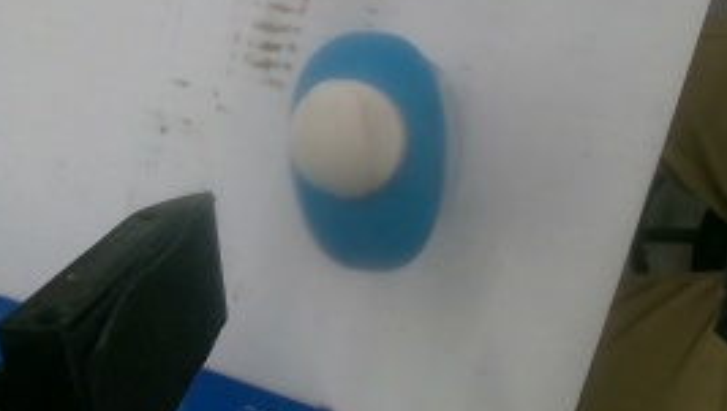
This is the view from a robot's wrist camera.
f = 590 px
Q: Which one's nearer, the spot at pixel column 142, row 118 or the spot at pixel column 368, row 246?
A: The spot at pixel column 368, row 246
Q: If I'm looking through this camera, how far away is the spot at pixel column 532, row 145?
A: 33.8 cm
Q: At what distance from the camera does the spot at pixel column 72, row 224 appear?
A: 40.3 cm
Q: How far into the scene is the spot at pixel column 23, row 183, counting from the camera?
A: 40.6 cm
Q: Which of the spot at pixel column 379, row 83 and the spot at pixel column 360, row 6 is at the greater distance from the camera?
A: The spot at pixel column 360, row 6
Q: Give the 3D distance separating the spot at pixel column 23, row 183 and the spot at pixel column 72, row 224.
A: 4.3 cm
